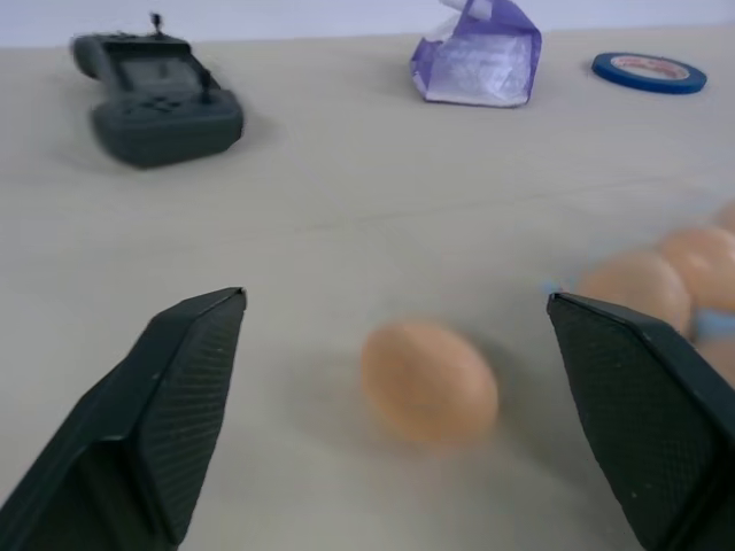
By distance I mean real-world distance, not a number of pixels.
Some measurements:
The straight-line distance between pixel (492, 70) and pixel (209, 374) is 432 millimeters.
Measured from the camera, the farther of pixel (172, 161) and pixel (613, 393) is pixel (172, 161).
From pixel (613, 393) to pixel (651, 94) it is 560 millimeters.
Between pixel (492, 70) and pixel (209, 374), the one that comes first in depth is pixel (209, 374).
